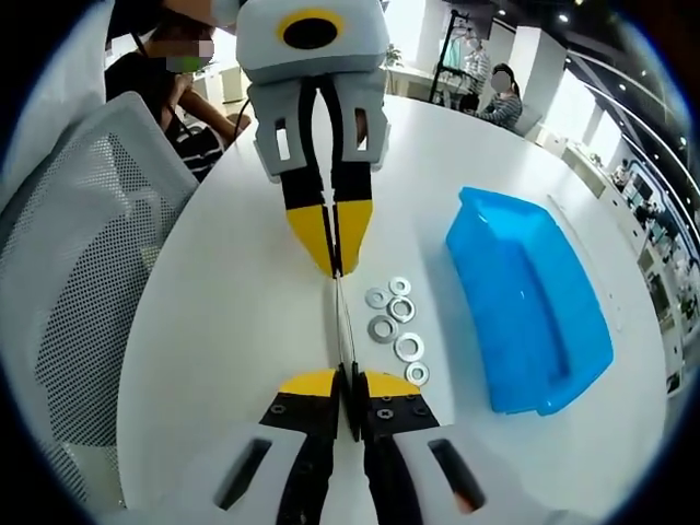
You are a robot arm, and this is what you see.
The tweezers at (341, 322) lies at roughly 5.6 inches from the camera.
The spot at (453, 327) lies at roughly 5.7 inches from the camera.
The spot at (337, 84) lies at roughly 3.9 inches from the camera.
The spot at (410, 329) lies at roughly 5.6 inches from the camera.
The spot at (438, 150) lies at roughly 12.4 inches from the camera.
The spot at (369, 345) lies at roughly 5.3 inches from the camera.
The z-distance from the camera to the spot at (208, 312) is 5.2 inches.
